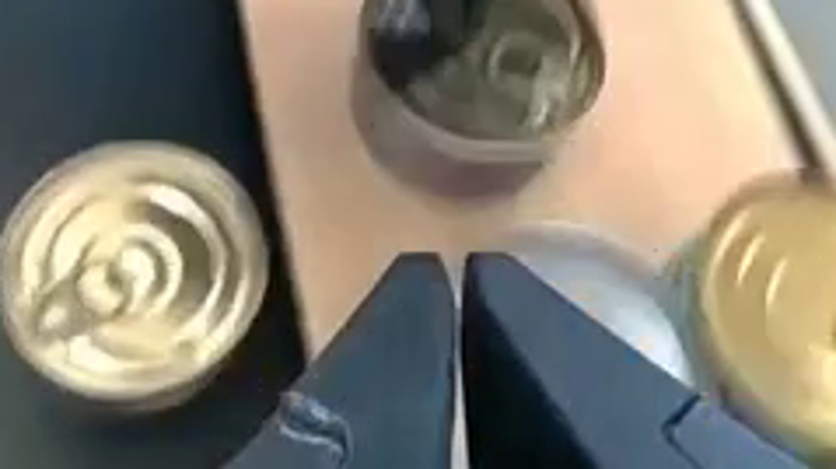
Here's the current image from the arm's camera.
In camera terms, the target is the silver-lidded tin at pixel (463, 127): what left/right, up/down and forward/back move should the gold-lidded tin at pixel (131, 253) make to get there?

4.3 inches to the right, 1.6 inches up and 0.1 inches forward

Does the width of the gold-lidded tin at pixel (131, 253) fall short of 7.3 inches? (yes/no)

yes

